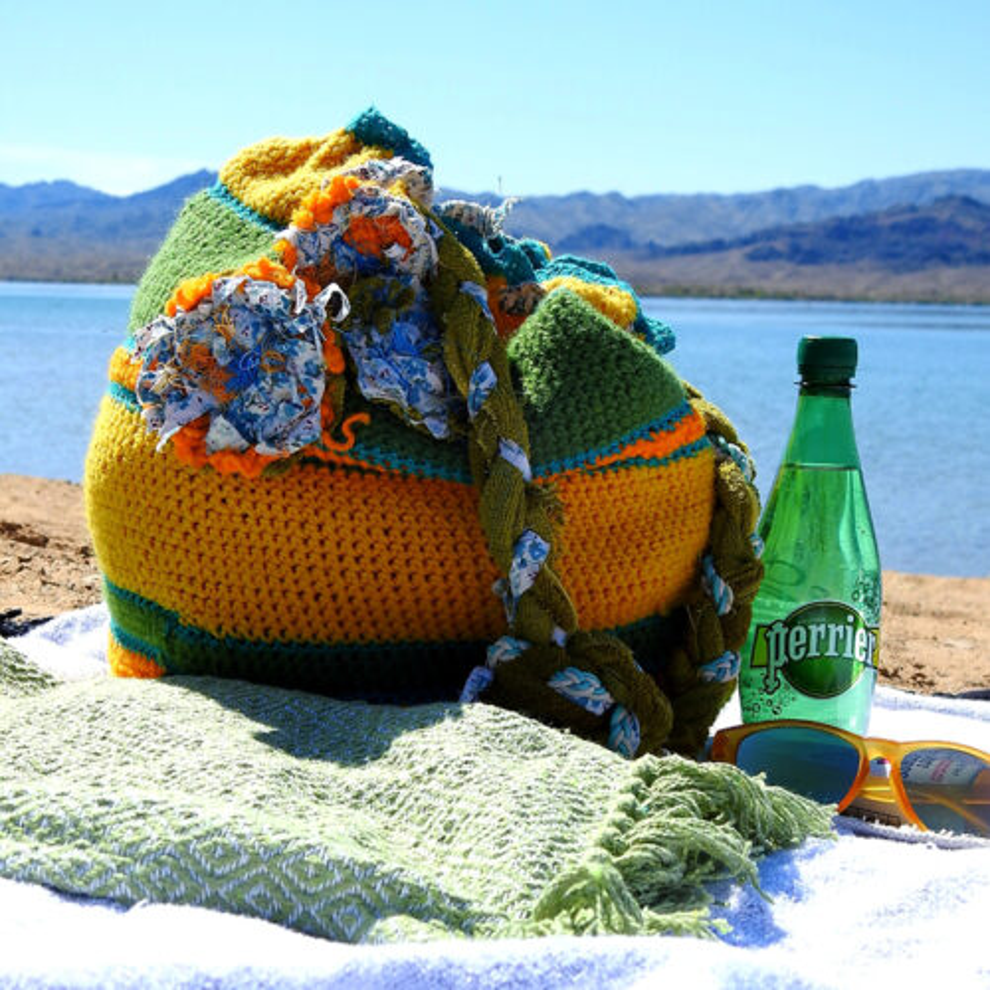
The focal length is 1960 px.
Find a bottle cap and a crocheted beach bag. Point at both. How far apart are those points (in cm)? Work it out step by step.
Bottle cap: pixel (826, 359), depth ≈ 99.2 cm
Crocheted beach bag: pixel (412, 462), depth ≈ 94.4 cm
Offset across the image ≈ 21.4 cm
Depth offset = 99.2 − 94.4 = 4.8 cm
Straight-line distance = √(offset across the image² + depth offset²) = √(21.4² + 4.8²) = 21.9 cm
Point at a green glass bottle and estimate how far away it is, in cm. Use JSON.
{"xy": [818, 563], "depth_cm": 101.2}
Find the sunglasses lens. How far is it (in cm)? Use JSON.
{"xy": [800, 761], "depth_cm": 95.3}
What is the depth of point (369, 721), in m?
0.901
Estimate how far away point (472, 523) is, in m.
0.949
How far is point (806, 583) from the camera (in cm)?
101.3
